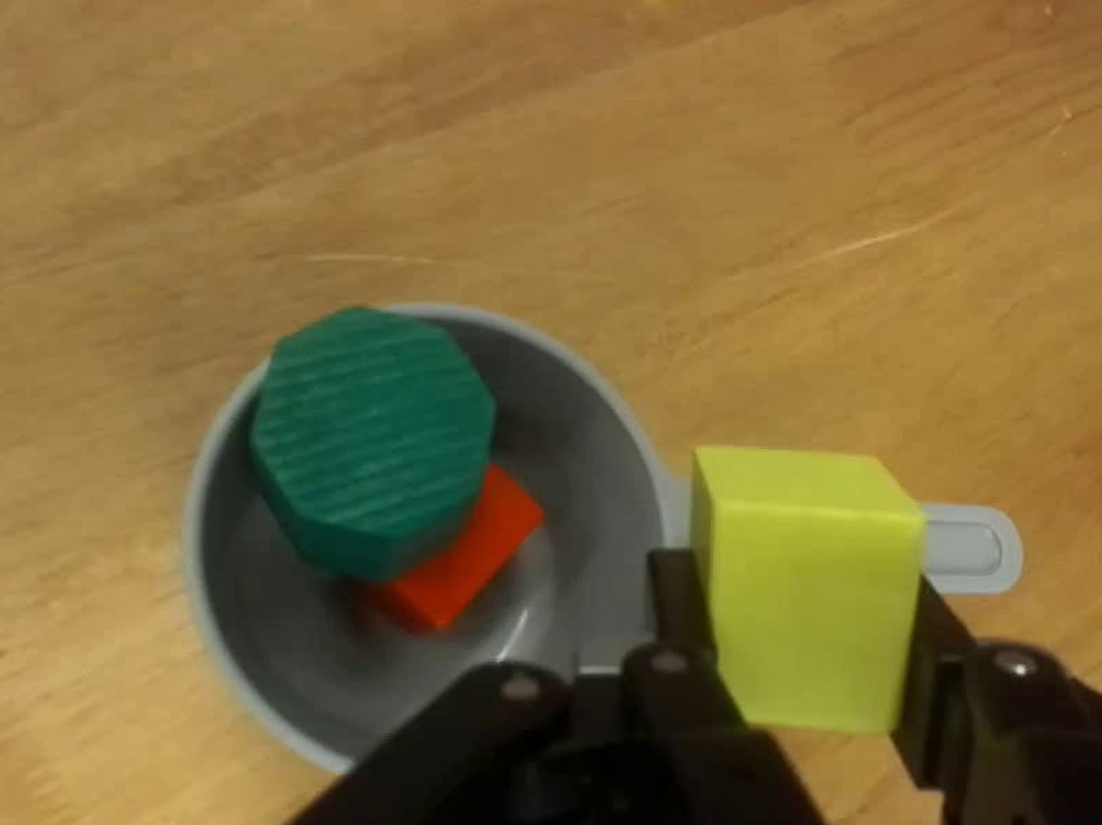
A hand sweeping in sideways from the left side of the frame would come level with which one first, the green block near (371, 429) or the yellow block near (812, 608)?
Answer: the green block
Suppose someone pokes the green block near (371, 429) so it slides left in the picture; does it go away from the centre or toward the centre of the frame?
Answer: away from the centre
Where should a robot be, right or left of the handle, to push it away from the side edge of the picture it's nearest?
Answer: right
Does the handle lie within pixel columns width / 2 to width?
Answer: yes
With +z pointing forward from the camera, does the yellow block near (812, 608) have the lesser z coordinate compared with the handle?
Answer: yes
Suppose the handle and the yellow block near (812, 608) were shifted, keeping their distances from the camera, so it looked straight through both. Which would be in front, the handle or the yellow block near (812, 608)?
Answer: the yellow block
